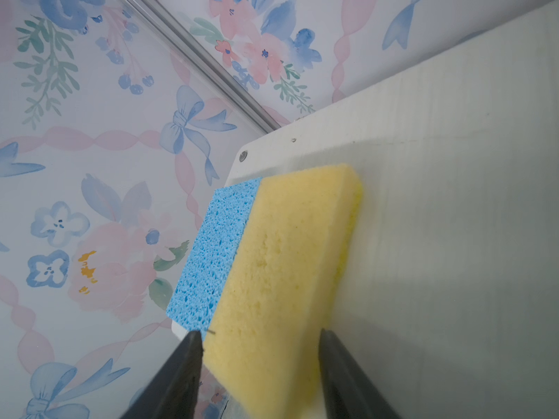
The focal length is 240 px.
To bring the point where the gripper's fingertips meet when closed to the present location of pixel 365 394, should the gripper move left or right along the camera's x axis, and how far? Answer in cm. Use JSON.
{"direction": "right", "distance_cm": 3.2}

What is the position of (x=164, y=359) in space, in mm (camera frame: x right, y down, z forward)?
(-260, 317, 508)

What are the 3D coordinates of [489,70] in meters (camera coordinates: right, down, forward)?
(0.096, -0.060, 0.117)

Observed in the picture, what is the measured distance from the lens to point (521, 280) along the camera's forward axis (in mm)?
81

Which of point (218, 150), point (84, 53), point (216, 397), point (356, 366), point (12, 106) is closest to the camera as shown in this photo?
point (356, 366)

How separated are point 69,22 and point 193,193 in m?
0.344

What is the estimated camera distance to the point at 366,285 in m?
0.111

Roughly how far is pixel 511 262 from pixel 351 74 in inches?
16.02

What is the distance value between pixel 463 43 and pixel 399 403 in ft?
0.533

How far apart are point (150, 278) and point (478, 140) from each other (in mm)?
537

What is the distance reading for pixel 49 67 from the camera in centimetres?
35.3

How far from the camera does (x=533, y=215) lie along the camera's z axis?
86 mm

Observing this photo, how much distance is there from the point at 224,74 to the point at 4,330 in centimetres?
59.2

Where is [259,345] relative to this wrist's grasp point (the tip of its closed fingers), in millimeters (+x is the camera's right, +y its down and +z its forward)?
(-1, 11, 19)

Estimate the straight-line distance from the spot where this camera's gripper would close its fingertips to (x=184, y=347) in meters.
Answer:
0.028

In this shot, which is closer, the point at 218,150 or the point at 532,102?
the point at 532,102

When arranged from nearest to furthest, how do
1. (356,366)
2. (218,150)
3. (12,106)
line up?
1. (356,366)
2. (12,106)
3. (218,150)

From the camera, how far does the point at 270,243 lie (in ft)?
0.448

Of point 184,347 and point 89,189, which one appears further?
point 89,189

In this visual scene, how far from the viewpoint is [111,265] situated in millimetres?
425

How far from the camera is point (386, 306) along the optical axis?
0.335 ft

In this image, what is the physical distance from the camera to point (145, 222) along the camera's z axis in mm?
461

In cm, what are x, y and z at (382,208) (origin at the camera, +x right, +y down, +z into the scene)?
(5.1, 0.0, 12.3)

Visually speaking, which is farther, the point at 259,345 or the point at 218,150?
the point at 218,150

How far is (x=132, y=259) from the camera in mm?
448

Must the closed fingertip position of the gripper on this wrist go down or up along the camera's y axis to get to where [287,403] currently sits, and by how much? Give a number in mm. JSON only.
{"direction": "down", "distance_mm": 23}

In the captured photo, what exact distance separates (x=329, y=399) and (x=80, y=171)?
0.493 metres
